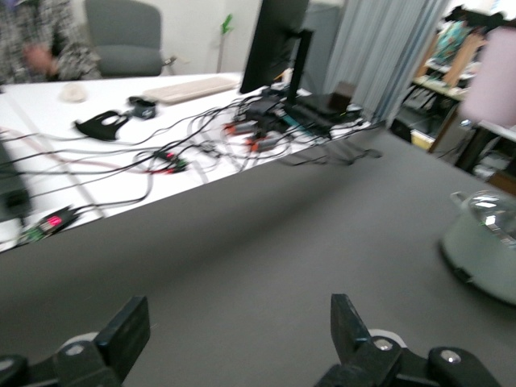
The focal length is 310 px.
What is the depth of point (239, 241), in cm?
62.9
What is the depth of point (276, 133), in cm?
103.3
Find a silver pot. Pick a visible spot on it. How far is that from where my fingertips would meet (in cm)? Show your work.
Where the fingertips would meet: at (240, 315), depth ≈ 16.4 cm
Silver pot: at (479, 242), depth ≈ 64.4 cm
Forward = object depth - fingertip depth = 64.4 - 16.4 = 48.0 cm
Right of the fingertips ≈ 46.5 cm
Down from the fingertips ≈ 3.2 cm
Distance = sqrt(forward^2 + right^2 + down^2) = sqrt(48.0^2 + 46.5^2 + 3.2^2) = 66.9 cm
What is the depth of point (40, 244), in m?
0.519
